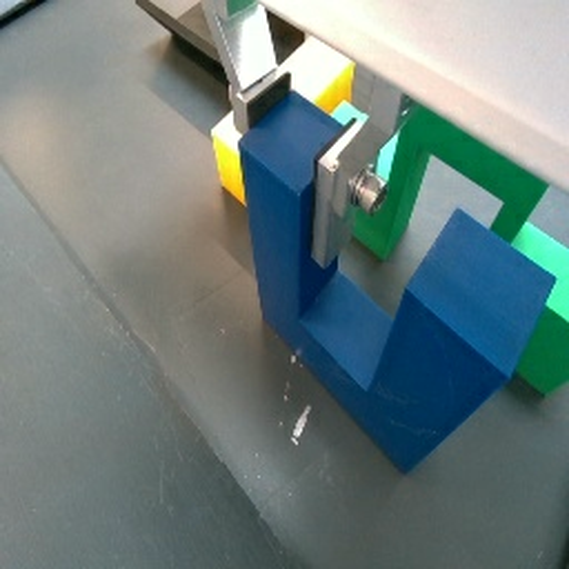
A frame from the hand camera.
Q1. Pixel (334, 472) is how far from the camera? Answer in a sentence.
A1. Its depth is about 173 mm.

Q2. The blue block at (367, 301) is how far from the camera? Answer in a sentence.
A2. Its depth is about 172 mm.

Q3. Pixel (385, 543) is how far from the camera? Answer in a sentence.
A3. Its depth is about 160 mm.

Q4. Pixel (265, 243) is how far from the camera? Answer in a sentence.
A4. Its depth is about 151 mm.

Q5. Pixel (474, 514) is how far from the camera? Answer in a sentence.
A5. Its depth is about 163 mm.

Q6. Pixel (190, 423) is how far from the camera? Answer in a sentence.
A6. Its depth is about 175 mm.

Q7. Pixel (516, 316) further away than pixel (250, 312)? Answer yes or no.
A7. no

